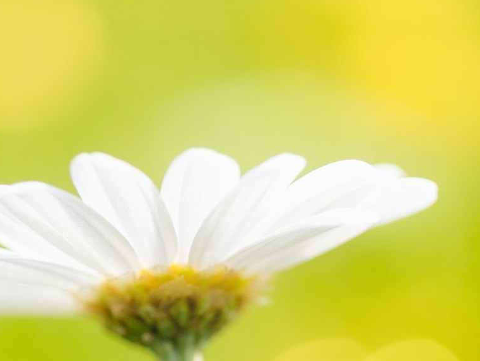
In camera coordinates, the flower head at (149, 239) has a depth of 8.7 cm.
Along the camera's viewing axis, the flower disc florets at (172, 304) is 9.2 cm out.
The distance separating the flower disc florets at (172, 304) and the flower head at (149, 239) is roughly 0.7 cm.
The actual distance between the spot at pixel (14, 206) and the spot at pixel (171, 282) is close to 1.4 cm.
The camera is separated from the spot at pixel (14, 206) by 8.3 cm.
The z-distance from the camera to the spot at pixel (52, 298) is 10.1 cm.
